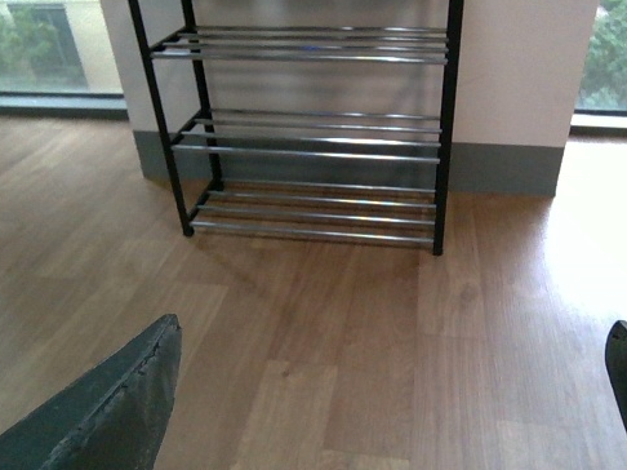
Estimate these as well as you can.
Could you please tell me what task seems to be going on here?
No clear task is visible, though the gripper is open and facing a rack across the floor.
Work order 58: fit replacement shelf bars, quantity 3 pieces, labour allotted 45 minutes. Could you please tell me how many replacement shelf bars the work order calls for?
The work order calls for 3 pieces.
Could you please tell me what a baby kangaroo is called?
A baby kangaroo is called a joey.
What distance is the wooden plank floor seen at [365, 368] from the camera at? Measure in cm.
73 cm
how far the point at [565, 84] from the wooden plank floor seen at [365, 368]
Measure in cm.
68 cm
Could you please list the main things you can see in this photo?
Metal rack, wooden floor, wall, windows, black gripper fingers.
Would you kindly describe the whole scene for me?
A rack with a black frame and shiny metal bars stands against a pale wall with a grey strip along its base. Windows on both sides let in daylight, which reflects off the brown wood-look floor. Two dark gripper fingers show at the lower edges of the view.
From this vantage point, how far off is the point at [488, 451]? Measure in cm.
62 cm
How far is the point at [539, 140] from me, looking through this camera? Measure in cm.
104 cm
